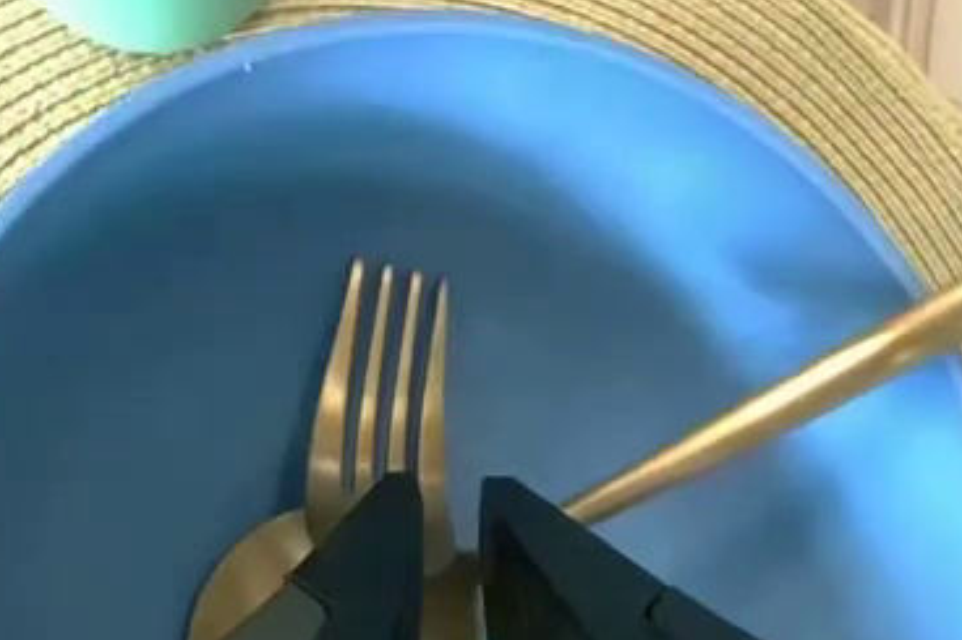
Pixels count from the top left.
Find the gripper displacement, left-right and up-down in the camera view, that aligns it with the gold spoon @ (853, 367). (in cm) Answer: 5.0 to the right, 1.9 up
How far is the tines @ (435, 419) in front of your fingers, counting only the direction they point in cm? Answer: 4.9
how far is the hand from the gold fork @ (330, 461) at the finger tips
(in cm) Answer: 5.0
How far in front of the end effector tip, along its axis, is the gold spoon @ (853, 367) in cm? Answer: 0.6
